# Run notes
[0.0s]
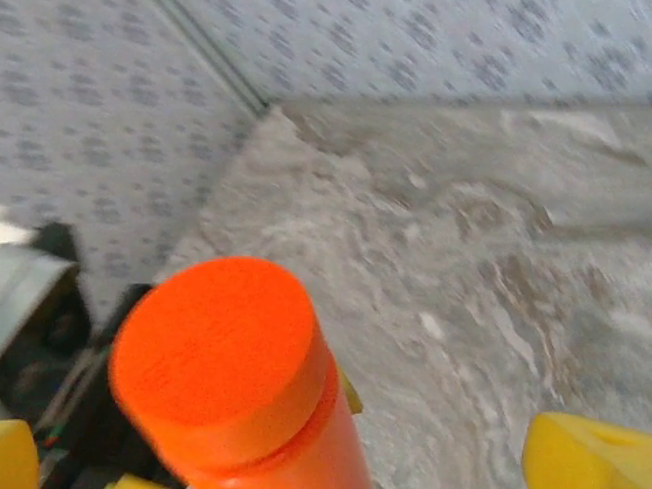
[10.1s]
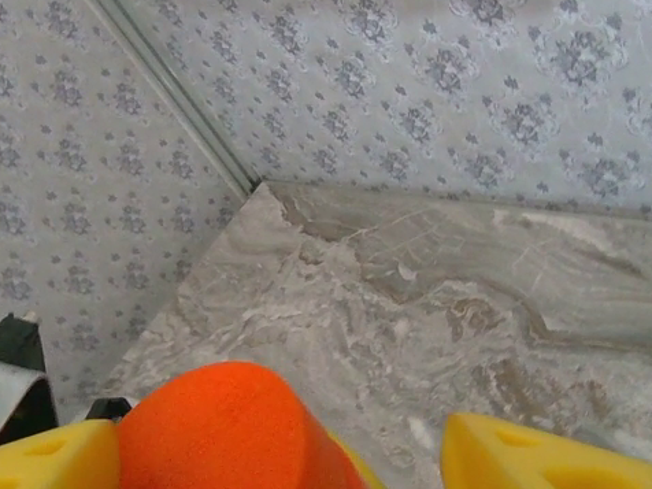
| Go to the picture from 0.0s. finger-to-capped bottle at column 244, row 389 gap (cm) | 2.1 |
